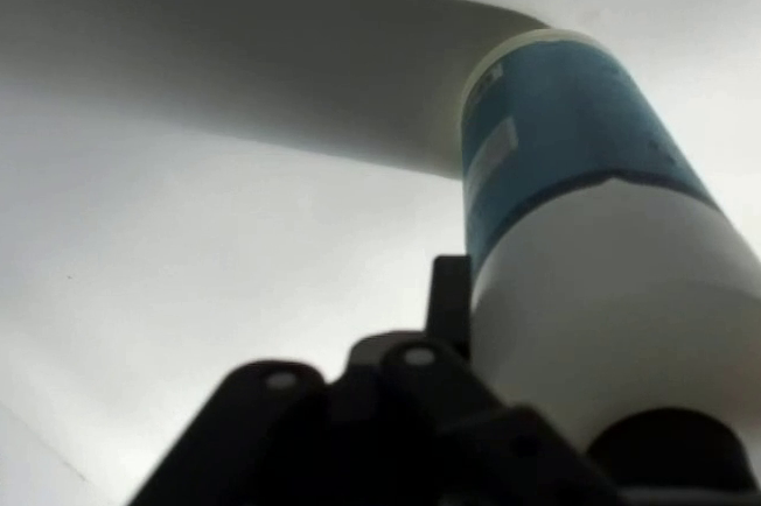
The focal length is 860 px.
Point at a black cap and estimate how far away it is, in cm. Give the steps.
Pixel: (671, 449)
Opposite edges: (591, 445), (743, 451)
Size in the image = sqrt((743 - 591)**2 + (451 - 445)**2) = 152 px
Physical size ~ 2.2 cm
Distance = focal length * physical size / size in the image = 860 * 2.2 / 152 = 12.4 cm
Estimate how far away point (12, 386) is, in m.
0.305
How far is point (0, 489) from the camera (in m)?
0.268
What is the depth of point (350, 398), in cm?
12.0
